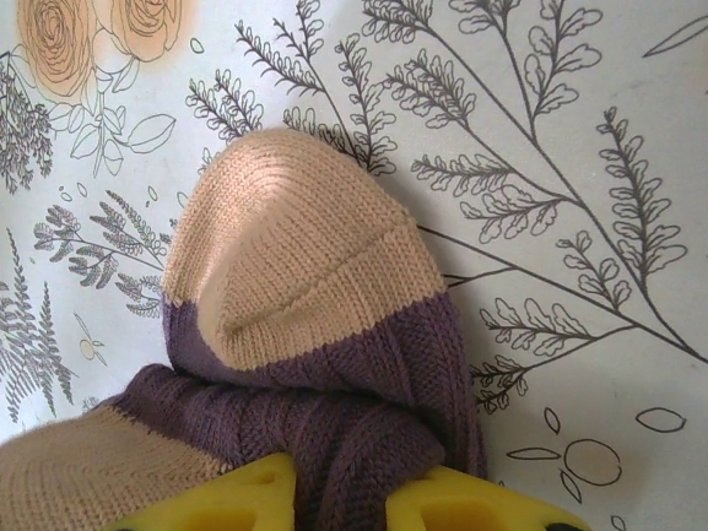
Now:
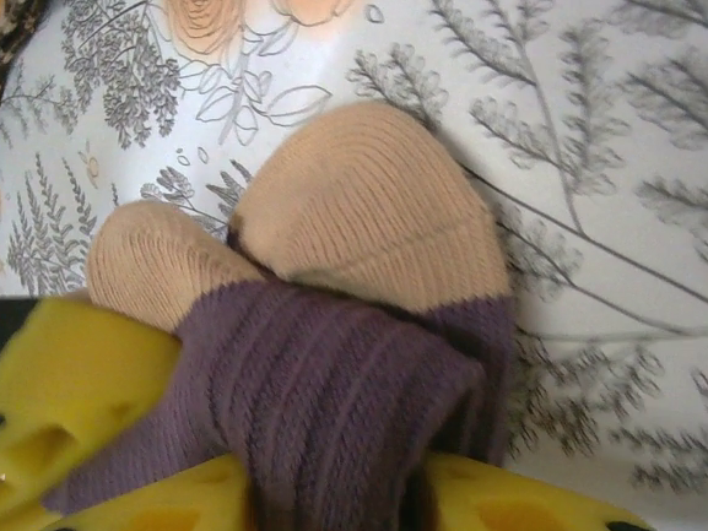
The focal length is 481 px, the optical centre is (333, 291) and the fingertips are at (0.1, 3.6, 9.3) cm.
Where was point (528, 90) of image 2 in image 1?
[319, 95]
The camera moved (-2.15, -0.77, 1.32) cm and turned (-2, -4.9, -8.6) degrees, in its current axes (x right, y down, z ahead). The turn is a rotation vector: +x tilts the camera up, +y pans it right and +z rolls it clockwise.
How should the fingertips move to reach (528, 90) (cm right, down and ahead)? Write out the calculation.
In image 1: (319, 95)
Lens distortion: small
Without the rotation = (319, 95) rotated by (2, 4.9, 8.6) degrees = (391, 78)
Parallax in x = 391 − 528 = -137 px
Pixels from centre = 391 − 333 = 58 px
Depth = (focal length × move right − pixels from centre × move ahead) / parallax = (481 × (-2.15) − 58 × 1.32) / (-137) = (-1034.15 − 76.56) / (-137) = -1110.71 / (-137) = 8.1 cm
Right of the camera = (x − centre x) × depth / focal length = (528 − 333) × 8.1 / 481 = 3.3 cm
Down from the camera = (y − centre y) × depth / focal length = (90 − 291) × 8.1 / 481 = -3.4 cm
From the fingertips = (right, down, depth) − fingertips = (3.3, -3.4, 8.1) − (0.1, 3.6, 9.3) = (3.2, -7.0, -1.2) cm
Would closing now pinch that exact spot? no
